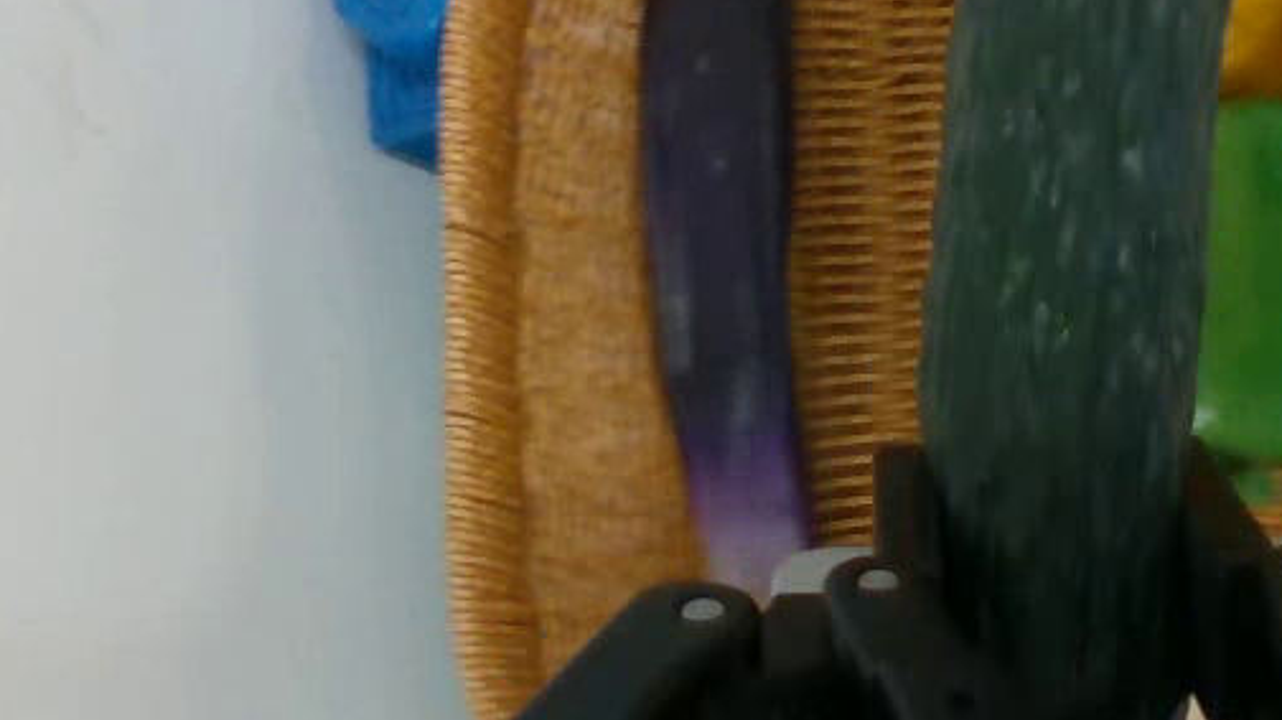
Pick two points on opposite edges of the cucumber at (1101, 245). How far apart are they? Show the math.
Real size ≈ 2.9 cm
Edge pixels: (934, 231), (1203, 254)
Size in pixels = √((1203 − 934)² + (254 − 231)²) = 270 px
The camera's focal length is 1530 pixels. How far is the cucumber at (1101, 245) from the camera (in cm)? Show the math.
Depth = focal length × real size / size in pixels = 1530 × 2.9 / 270 = 16.4 cm
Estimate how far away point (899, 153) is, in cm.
39.1
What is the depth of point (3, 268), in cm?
47.5
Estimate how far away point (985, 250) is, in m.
0.17
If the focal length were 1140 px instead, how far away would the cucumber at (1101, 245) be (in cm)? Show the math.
Depth = focal length × real size / size in pixels = 1140 × 2.9 / 270 = 12.2 cm
